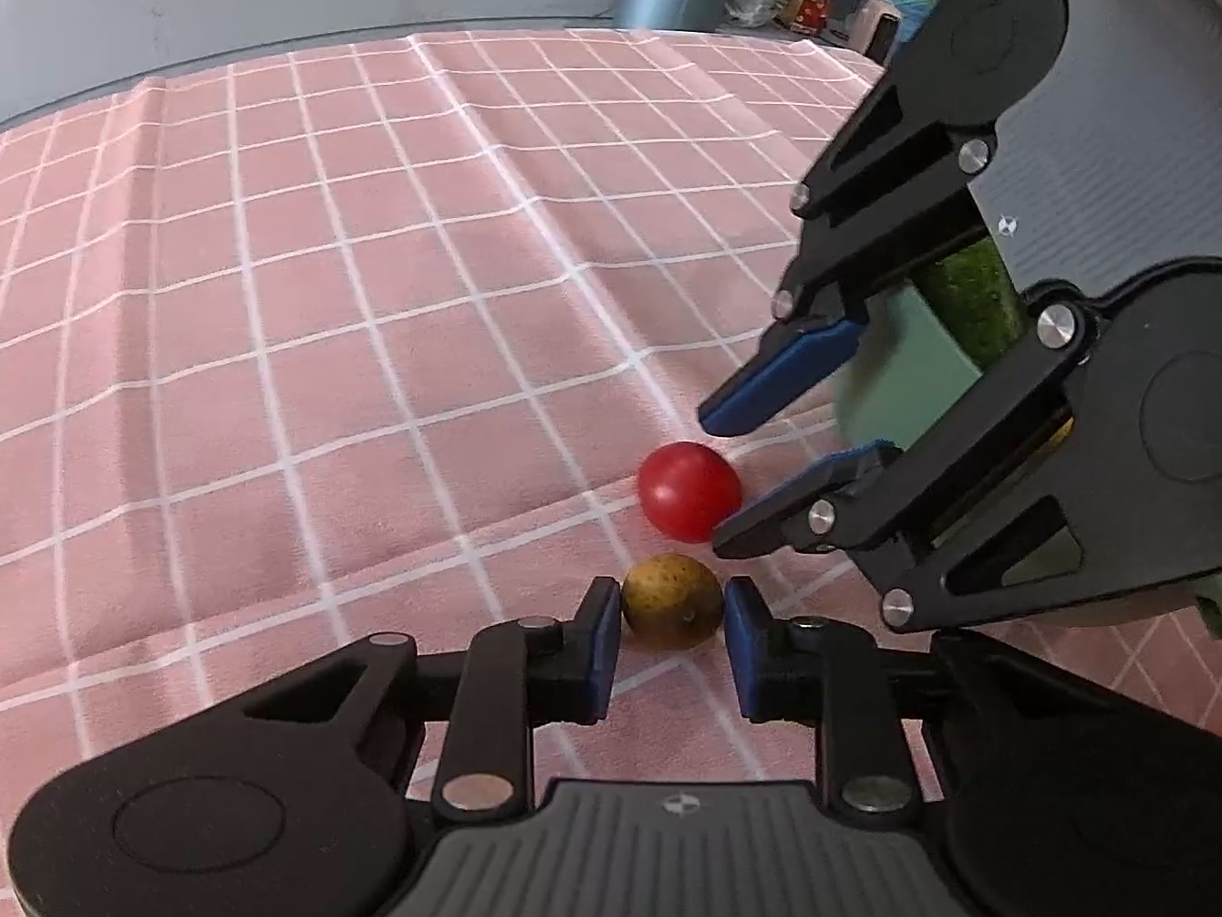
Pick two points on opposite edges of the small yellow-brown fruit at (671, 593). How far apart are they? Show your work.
True span ≈ 2.4 cm
Edge pixels: (668, 552), (676, 649)
Span in pixels = √((676 − 668)² + (649 − 552)²) = 97 px
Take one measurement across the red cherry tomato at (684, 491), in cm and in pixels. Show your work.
True span ≈ 2.7 cm
Edge pixels: (652, 526), (720, 454)
Span in pixels = √((720 − 652)² + (526 − 454)²) = 99 px
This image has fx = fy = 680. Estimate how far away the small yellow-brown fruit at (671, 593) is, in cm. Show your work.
Distance from the camera = focal length × true span / span in pixels = 680 × 2.4 / 97 = 16.8 cm
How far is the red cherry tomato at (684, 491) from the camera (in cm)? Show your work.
Distance from the camera = focal length × true span / span in pixels = 680 × 2.7 / 99 = 18.5 cm
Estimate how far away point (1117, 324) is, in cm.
8.7
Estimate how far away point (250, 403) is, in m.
0.183
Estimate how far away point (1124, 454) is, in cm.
8.4
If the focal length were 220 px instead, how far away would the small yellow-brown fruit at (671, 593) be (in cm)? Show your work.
Distance from the camera = focal length × true span / span in pixels = 220 × 2.4 / 97 = 5.4 cm
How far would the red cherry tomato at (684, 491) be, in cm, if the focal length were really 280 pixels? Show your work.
Distance from the camera = focal length × true span / span in pixels = 280 × 2.7 / 99 = 7.6 cm
